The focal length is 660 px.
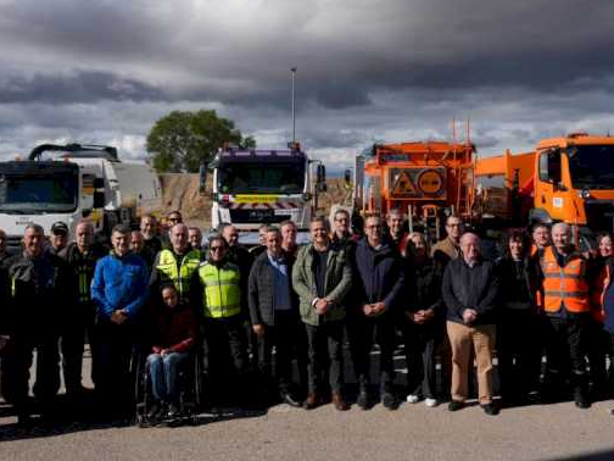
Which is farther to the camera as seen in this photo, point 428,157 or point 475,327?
point 428,157

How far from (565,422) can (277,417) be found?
8.68ft

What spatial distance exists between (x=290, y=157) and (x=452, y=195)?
349cm

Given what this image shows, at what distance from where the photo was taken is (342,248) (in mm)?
6501

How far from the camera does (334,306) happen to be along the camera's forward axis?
634 centimetres

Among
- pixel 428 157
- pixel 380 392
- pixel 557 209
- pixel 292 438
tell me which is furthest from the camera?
pixel 428 157

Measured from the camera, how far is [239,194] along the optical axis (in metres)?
13.6

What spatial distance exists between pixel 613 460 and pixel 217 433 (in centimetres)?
324

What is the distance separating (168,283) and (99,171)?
395 inches

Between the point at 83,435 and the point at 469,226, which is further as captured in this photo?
the point at 469,226

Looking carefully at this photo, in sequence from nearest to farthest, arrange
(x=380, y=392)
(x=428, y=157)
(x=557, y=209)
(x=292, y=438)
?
(x=292, y=438), (x=380, y=392), (x=557, y=209), (x=428, y=157)

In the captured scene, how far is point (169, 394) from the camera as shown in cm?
603

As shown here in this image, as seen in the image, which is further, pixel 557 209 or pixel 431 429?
pixel 557 209

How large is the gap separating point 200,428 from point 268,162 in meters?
8.52

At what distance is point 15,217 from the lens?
42.5 feet

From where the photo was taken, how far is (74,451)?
541 cm

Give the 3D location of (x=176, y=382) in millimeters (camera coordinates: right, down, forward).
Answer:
(-1185, 1376, 6037)

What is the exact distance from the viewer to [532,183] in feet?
41.4

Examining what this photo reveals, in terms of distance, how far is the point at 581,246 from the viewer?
33.2 ft

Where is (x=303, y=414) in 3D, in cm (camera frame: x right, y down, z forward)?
(-3, 174, 630)

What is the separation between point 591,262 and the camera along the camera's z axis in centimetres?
651

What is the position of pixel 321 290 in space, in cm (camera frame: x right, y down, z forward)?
(14, 59, 642)

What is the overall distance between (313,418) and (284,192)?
26.0 ft
